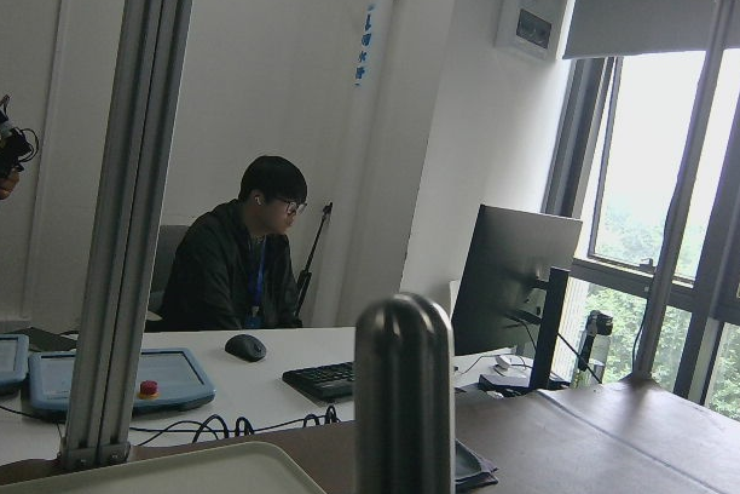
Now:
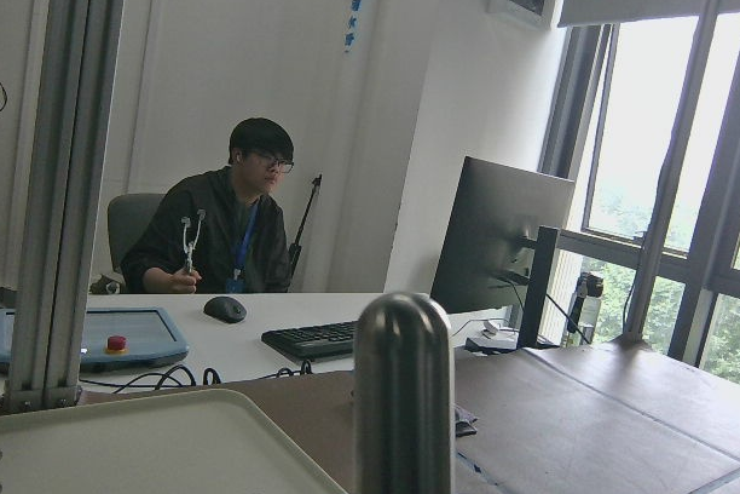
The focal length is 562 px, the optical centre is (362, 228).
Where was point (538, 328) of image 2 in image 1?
[550, 366]
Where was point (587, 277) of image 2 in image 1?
[596, 316]
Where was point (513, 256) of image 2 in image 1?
[525, 296]
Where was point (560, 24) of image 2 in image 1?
[565, 56]
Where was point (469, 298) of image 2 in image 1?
[485, 338]
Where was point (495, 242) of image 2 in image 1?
[508, 284]
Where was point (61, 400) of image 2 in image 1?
[112, 456]
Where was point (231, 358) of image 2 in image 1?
[256, 402]
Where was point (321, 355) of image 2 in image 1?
[340, 395]
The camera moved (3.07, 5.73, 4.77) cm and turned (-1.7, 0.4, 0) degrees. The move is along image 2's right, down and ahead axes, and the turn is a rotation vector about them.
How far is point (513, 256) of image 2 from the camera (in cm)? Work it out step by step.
Match in image 1: (525, 296)
Lens distortion: small
With the camera's turn undone = (525, 296) rotated by (1.7, -0.4, 0) degrees = (520, 279)
Parallax in y = 279 - 256 = 23 px
Pixels from centre = 279 - 228 = 51 px
Depth = (focal length * move down - pixels from centre * move ahead) / parallax = (562 * 5.73 - 51 * 4.77) / 23 = (3220.26 - 243.27) / 23 = 2976.99 / 23 = 129.4 cm
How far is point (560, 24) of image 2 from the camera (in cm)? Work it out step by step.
Match in image 1: (565, 56)
Lens distortion: small
With the camera's turn undone = (565, 56) rotated by (1.7, -0.4, 0) degrees = (562, 38)
Parallax in y = 38 - 24 = 14 px
Pixels from centre = 38 - 228 = -190 px
Depth = (focal length * move down - pixels from centre * move ahead) / parallax = (562 * 5.73 - (-190) * 4.77) / 14 = (3220.26 - (-906.3)) / 14 = 4126.56 / 14 = 294.8 cm
